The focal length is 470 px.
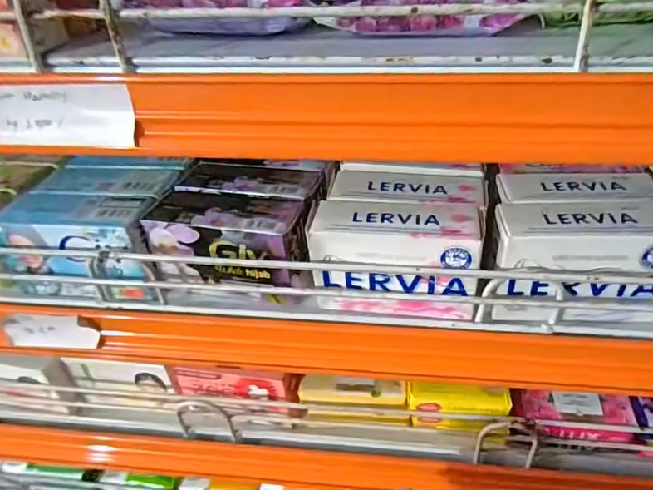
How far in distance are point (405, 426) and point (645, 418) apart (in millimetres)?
176

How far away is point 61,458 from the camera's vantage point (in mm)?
500

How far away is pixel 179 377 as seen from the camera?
39.3 cm

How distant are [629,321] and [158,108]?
0.279 meters

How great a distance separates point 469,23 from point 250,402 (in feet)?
1.043

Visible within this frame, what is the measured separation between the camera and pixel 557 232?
9.43 inches

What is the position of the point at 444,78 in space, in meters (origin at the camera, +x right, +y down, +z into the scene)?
(0.050, -0.071, 0.193)

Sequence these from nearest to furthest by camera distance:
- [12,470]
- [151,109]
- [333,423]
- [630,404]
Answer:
[151,109] < [630,404] < [333,423] < [12,470]

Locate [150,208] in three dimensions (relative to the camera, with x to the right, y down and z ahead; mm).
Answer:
(-108, -23, 301)

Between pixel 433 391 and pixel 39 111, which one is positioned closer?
pixel 39 111

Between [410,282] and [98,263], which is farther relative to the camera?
[98,263]

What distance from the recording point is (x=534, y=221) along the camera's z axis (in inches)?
9.69

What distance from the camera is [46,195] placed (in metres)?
0.320

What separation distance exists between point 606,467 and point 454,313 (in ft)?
0.682

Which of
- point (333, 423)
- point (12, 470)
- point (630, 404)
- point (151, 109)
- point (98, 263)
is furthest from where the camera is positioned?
point (12, 470)

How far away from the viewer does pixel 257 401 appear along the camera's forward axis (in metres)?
0.391

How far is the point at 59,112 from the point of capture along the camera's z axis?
0.225 metres

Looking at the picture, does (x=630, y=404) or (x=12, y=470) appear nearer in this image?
(x=630, y=404)

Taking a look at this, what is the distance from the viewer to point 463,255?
24.6 cm

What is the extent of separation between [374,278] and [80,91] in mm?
173

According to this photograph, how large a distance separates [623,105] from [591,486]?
0.341 m

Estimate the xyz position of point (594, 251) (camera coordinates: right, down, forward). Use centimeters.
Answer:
(14.3, 0.4, 24.0)

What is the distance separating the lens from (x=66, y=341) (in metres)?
0.333
